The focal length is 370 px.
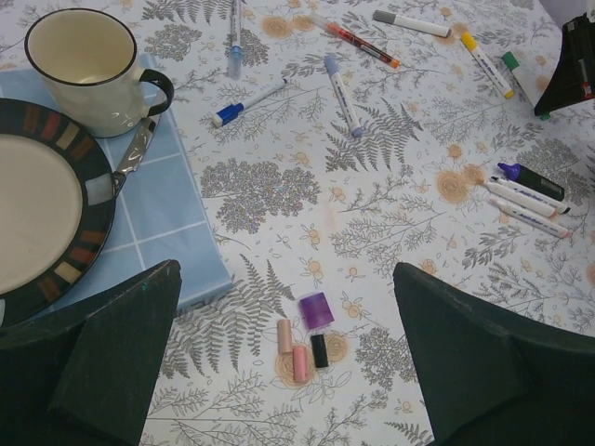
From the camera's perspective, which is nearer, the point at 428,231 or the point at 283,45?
the point at 428,231

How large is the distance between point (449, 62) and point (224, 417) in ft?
1.802

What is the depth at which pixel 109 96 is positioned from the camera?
327mm

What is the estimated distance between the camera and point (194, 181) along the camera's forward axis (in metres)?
0.387

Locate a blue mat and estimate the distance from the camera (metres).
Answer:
[167, 213], 0.368 metres

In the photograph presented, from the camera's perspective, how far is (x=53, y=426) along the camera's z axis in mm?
73

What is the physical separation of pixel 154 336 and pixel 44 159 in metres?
0.314

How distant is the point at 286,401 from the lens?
0.331 m

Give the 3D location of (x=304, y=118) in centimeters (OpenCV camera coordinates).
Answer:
(1.7, -13.2, 44.5)

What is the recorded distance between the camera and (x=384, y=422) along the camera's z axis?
1.123ft

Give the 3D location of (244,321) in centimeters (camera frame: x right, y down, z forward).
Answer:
(-4.4, 9.1, 34.9)

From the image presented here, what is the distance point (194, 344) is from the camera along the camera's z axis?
333 millimetres

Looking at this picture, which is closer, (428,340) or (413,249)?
(428,340)

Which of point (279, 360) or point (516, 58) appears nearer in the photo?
point (279, 360)

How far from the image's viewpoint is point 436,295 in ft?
0.352

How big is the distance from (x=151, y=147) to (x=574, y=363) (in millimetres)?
401

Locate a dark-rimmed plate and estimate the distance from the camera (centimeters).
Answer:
(37, 194), 33.8 centimeters

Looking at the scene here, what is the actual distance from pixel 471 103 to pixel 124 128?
459mm

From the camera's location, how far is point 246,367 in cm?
33.5

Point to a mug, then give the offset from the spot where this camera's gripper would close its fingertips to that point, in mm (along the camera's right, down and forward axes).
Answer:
[79, 70], offset (-213, -177, 217)
